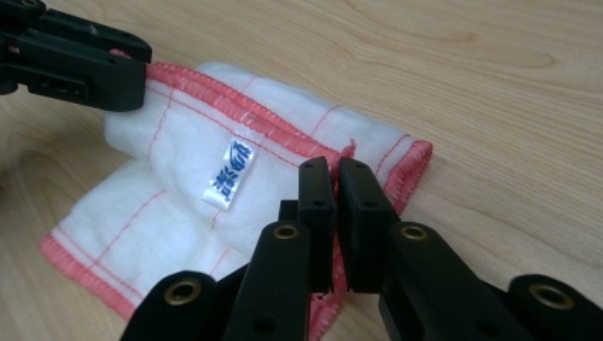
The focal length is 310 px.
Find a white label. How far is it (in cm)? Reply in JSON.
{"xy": [229, 174], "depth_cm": 12.7}
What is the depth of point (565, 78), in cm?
15.4
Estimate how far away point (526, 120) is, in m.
0.147
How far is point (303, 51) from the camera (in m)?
0.204
